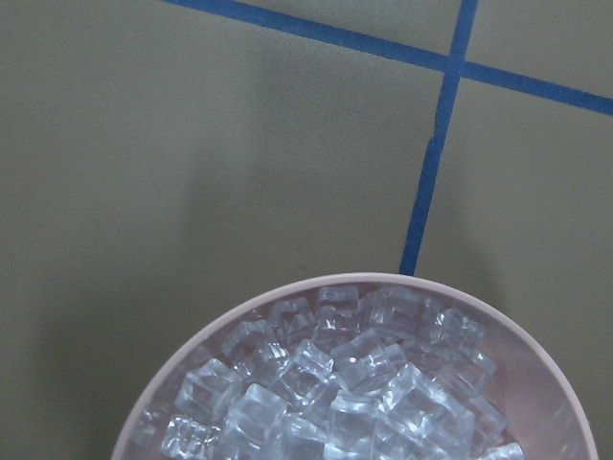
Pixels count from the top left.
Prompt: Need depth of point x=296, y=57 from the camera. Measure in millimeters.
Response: 263 millimeters

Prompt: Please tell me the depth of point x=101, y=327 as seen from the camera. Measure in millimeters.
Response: 262 millimeters

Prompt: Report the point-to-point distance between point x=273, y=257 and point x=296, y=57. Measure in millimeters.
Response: 120 millimeters

